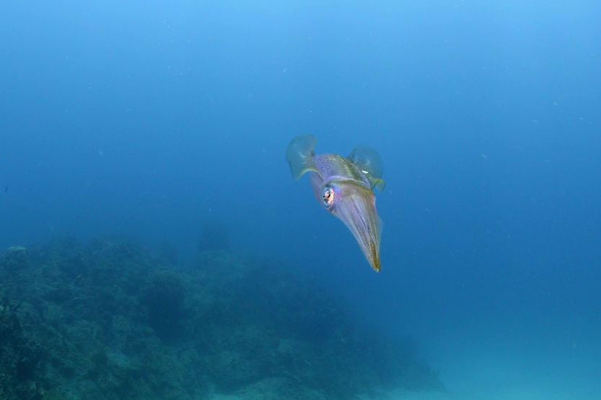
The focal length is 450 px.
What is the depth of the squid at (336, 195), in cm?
113.3
